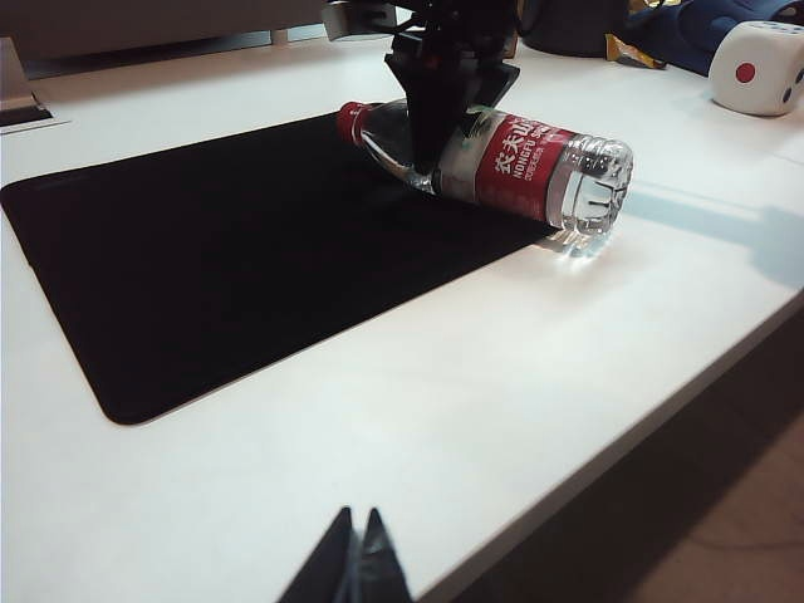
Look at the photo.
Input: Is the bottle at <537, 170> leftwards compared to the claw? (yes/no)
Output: no
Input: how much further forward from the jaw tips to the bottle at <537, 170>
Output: The bottle at <537, 170> is 30 centimetres ahead.
